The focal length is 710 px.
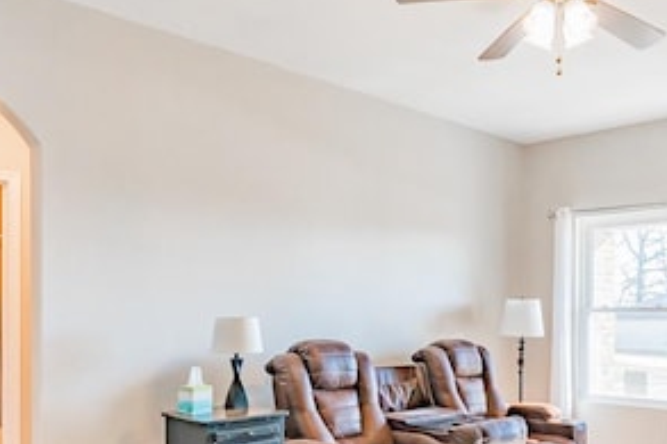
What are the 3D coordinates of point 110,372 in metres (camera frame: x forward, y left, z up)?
(3.78, 1.10, -0.78)

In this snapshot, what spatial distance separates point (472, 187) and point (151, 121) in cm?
269

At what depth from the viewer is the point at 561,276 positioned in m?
5.66

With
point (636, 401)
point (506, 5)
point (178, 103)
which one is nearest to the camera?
point (506, 5)

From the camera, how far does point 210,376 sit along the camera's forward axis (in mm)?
4136

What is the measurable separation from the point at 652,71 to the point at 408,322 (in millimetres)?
2345

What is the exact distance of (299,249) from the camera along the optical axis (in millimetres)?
4615

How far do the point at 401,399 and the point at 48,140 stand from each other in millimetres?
2422

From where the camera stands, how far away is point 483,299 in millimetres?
5808

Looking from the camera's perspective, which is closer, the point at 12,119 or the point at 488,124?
the point at 12,119

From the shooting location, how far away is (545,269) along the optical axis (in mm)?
5889

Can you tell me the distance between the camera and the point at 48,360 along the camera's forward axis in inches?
142

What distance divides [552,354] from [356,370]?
2214 mm

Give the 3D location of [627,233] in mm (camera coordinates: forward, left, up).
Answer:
(5533, -2381, -80)

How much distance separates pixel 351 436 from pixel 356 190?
5.66 ft

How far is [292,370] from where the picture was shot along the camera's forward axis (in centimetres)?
398

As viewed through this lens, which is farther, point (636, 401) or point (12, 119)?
point (636, 401)

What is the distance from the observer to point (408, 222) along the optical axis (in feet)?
17.3

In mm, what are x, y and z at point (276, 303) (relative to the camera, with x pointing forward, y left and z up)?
(4459, 328, -514)

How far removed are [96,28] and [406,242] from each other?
2.37 m

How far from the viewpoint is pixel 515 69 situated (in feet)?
14.5

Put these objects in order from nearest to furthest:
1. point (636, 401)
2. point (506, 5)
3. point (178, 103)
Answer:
point (506, 5)
point (178, 103)
point (636, 401)

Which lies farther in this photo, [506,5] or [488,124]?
[488,124]
